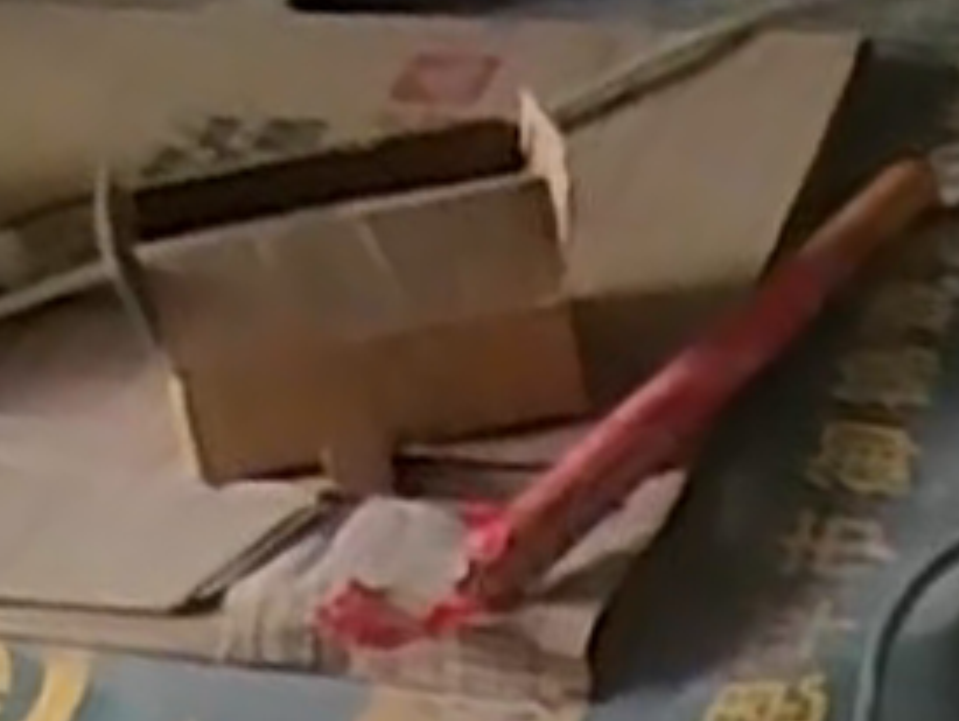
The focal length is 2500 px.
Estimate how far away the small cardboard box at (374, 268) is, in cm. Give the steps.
Endpoints: (110, 268), (569, 172)
Actual size: about 15.5 cm
Size in the image = sqrt((569 - 110)^2 + (268 - 172)^2) = 469 px
Distance from the camera = focal length * actual size / size in the image = 2500 * 15.5 / 469 = 82.6 cm
